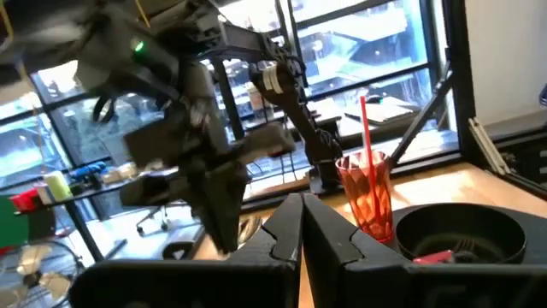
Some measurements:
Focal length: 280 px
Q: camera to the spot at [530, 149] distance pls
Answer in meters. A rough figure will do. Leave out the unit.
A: 0.69
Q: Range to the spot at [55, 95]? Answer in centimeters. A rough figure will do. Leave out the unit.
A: 340
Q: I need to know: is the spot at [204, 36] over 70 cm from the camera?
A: no
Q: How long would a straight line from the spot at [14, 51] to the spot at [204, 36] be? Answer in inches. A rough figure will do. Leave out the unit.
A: 173
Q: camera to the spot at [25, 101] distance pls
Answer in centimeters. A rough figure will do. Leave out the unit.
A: 342
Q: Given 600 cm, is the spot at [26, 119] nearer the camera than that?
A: yes
